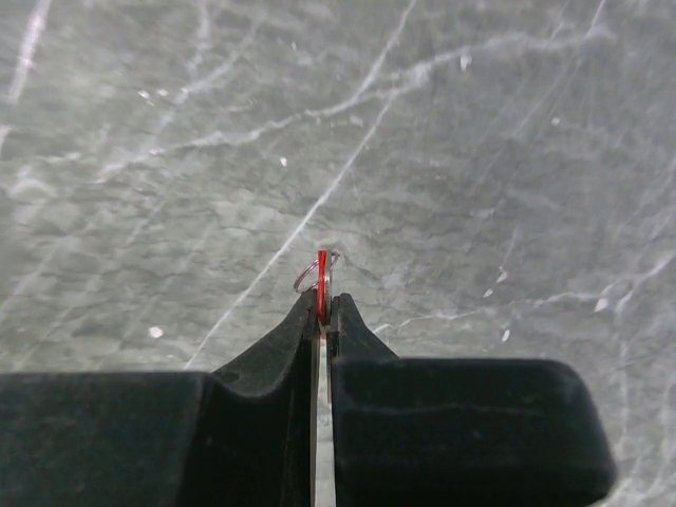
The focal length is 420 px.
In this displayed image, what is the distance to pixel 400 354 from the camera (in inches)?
10.69

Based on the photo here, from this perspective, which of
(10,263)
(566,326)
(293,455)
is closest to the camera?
(293,455)

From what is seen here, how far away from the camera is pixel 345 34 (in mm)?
270

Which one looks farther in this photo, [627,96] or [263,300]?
[627,96]

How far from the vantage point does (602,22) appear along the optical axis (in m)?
0.295

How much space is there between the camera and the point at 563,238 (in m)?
0.289

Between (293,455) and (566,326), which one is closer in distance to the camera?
(293,455)

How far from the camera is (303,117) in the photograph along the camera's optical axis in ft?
0.871

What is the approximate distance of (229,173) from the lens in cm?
25.9

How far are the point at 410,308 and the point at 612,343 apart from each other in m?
0.152

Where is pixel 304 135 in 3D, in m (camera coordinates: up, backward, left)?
(0.073, -0.265, 0.026)

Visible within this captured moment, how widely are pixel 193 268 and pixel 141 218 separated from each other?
0.044 meters

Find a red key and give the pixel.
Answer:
(322, 268)

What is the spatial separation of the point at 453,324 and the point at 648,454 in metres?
0.176

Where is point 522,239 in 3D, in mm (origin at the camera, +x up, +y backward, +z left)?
(8, -285, -121)

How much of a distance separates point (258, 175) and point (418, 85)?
12.2 centimetres

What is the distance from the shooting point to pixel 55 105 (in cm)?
24.6

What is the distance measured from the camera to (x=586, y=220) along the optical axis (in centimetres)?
29.2
